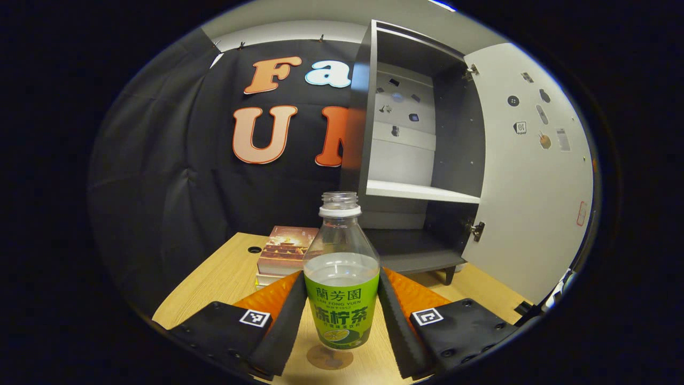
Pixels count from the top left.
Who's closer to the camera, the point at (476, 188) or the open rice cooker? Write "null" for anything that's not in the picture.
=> null
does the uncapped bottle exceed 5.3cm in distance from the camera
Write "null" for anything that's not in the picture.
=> yes
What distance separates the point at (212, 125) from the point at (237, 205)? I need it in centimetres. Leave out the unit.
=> 48.9
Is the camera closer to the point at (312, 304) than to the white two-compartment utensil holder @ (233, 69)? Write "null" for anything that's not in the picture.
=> null
